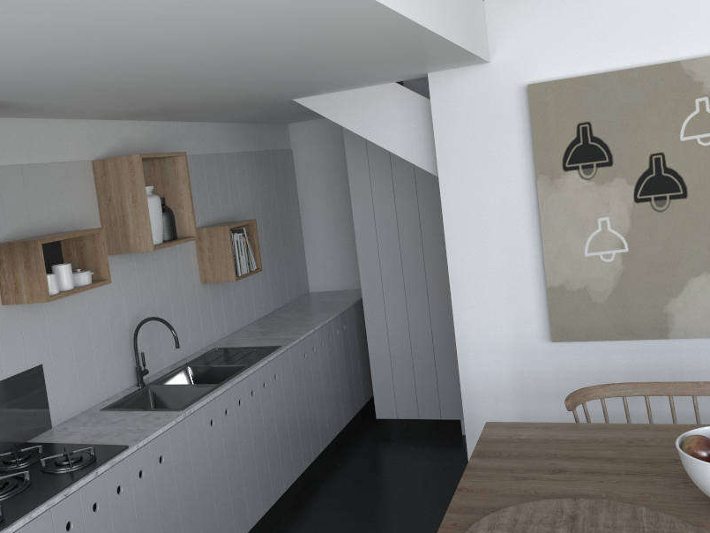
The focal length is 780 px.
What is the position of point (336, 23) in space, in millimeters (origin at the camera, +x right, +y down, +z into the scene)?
(-55, -681, 2174)

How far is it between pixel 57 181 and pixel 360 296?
9.52ft

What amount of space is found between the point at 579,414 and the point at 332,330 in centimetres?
189

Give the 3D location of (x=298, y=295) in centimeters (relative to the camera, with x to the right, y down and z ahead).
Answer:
(-46, 23, 626)

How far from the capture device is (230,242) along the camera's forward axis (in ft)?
15.3

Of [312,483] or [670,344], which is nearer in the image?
[670,344]

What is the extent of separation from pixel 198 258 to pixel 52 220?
1340 millimetres

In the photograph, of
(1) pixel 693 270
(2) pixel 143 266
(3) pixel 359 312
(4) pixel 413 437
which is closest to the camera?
(1) pixel 693 270

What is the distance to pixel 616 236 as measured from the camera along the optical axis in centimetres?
367

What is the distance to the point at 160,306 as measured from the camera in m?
4.33

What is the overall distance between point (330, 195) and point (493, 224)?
102 inches

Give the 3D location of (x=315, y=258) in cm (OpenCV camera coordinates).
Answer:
(-33, -7, 644)

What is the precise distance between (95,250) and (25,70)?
4.64 feet

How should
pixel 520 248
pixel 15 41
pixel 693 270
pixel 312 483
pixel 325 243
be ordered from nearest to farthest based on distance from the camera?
pixel 15 41
pixel 693 270
pixel 520 248
pixel 312 483
pixel 325 243

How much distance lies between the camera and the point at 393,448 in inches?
207

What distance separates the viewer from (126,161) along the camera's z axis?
3.75 meters

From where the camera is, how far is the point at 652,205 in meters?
3.61

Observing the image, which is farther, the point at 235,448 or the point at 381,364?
the point at 381,364

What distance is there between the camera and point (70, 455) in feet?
9.58

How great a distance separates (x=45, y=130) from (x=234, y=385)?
1.55 meters

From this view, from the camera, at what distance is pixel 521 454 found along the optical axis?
2.63 meters

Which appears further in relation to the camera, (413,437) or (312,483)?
(413,437)

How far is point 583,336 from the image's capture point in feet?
12.4
